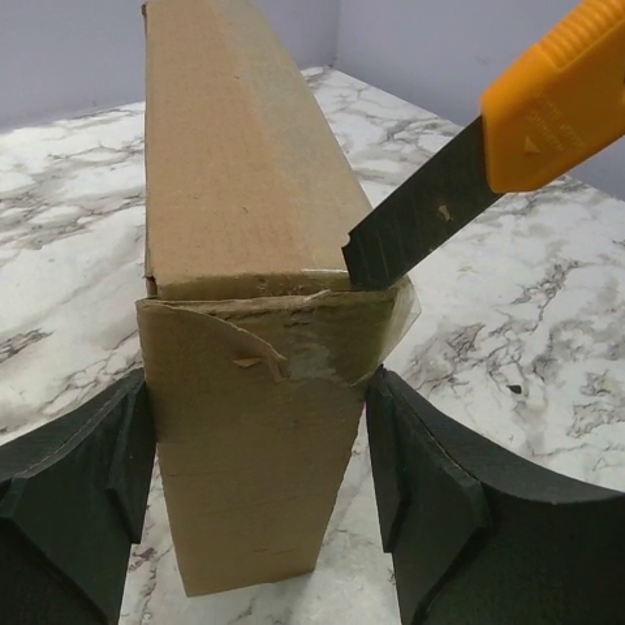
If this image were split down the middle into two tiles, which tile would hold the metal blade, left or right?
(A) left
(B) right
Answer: (B) right
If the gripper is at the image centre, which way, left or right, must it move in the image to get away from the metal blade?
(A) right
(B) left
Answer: (B) left
